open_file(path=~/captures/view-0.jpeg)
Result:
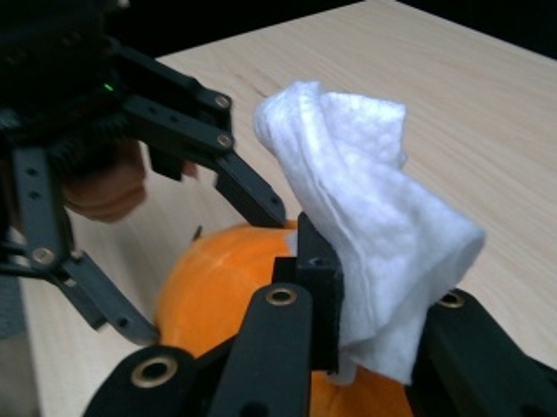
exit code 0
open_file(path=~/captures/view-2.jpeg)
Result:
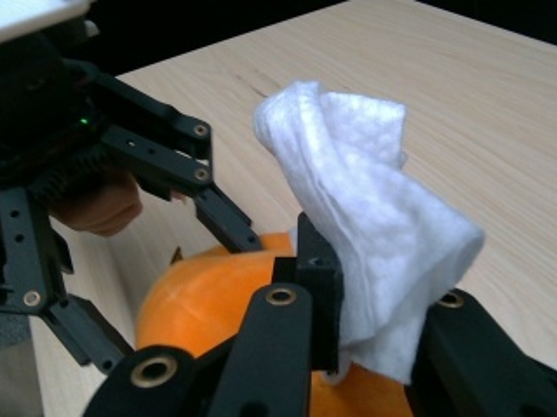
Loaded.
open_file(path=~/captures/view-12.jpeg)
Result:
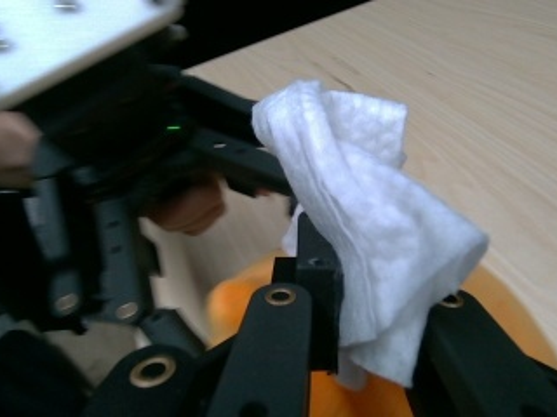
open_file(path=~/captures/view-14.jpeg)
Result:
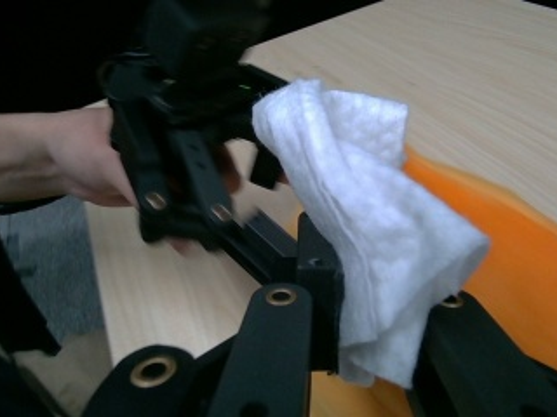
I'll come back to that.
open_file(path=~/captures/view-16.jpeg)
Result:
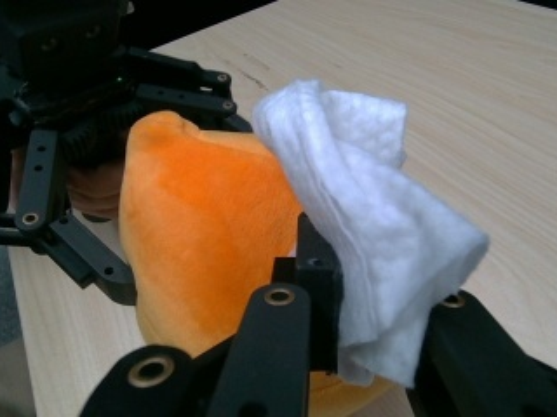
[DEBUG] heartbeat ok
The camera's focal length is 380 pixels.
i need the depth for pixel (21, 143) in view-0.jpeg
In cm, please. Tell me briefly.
Around 15.3 centimeters.

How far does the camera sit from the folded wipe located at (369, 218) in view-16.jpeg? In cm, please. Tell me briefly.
Close to 7.0 centimeters.

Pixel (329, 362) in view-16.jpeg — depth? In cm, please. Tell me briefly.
7.6 centimeters, roughly.

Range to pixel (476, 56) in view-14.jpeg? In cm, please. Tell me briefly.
Maybe 40.7 centimeters.

